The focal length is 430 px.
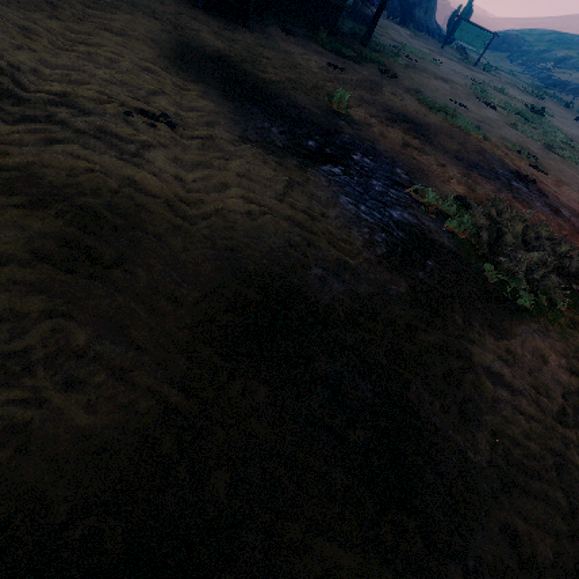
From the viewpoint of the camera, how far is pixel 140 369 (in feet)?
7.20

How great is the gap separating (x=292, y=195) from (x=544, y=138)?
1515 centimetres

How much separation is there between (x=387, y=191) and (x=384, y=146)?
1.80 meters

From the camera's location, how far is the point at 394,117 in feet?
28.3

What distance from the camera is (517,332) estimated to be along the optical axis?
4.06 metres

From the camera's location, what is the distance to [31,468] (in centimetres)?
170

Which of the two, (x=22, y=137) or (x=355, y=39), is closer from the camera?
(x=22, y=137)

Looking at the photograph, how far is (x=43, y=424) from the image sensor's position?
184 cm

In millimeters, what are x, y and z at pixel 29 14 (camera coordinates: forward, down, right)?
(4939, -3390, -3208)

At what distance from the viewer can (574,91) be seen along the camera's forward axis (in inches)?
1544

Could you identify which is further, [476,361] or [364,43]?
[364,43]

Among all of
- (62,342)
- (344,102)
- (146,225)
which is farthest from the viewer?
(344,102)

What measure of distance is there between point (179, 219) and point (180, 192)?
389mm

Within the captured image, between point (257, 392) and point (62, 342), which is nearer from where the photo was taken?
point (62, 342)

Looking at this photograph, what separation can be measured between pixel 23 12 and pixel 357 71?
26.8 ft

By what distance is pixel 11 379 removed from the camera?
191 cm

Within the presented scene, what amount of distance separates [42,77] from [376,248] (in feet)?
11.8

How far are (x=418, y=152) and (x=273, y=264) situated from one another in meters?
5.16

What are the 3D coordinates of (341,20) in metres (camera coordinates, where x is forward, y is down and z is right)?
(16.58, -10.60, 2.02)

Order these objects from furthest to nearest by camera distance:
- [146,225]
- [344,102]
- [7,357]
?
[344,102] → [146,225] → [7,357]

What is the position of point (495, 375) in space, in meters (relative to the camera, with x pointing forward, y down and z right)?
(3.47, 0.65, 1.57)

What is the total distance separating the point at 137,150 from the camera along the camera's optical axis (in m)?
3.60

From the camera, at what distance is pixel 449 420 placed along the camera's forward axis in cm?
293
